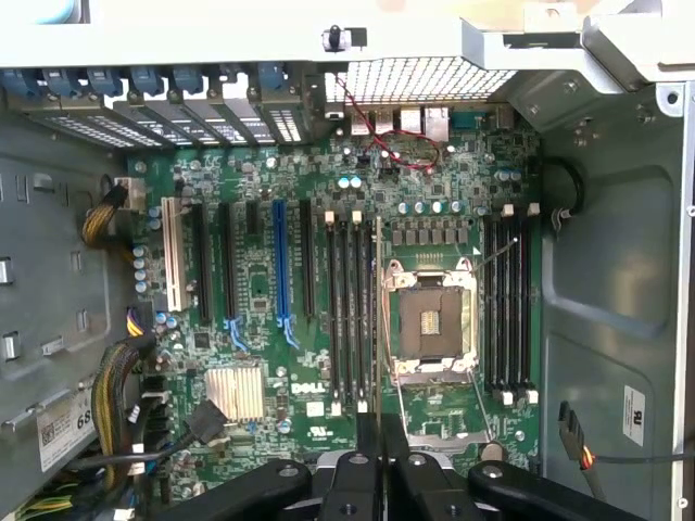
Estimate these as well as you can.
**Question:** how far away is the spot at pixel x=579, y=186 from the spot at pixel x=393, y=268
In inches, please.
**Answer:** 5.6 inches

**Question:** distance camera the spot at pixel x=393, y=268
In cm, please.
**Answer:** 34.2 centimetres

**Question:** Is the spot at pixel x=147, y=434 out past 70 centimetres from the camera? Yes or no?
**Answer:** no

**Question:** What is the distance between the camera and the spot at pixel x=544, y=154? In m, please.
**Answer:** 0.336 metres

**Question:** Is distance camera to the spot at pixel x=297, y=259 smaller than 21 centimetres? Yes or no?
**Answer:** no

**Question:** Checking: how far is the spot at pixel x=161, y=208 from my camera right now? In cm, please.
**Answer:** 32.9 centimetres

